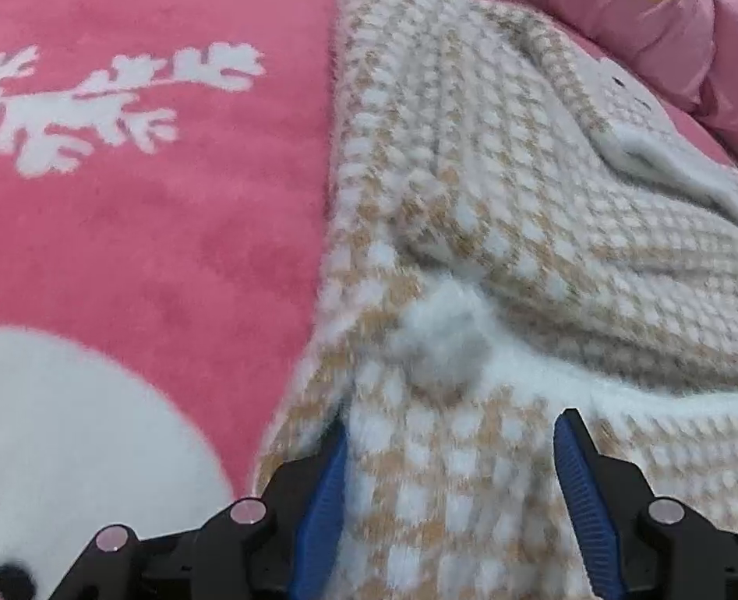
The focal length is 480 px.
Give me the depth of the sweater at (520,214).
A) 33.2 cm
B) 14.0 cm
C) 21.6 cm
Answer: B) 14.0 cm
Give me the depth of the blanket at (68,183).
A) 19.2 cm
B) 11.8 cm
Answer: B) 11.8 cm
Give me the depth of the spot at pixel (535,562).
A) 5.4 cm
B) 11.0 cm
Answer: B) 11.0 cm
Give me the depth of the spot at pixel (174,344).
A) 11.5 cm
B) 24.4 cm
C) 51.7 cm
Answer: A) 11.5 cm
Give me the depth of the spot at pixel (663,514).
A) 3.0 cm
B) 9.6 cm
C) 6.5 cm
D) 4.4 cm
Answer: C) 6.5 cm
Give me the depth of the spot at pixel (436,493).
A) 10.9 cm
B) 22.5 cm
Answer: A) 10.9 cm
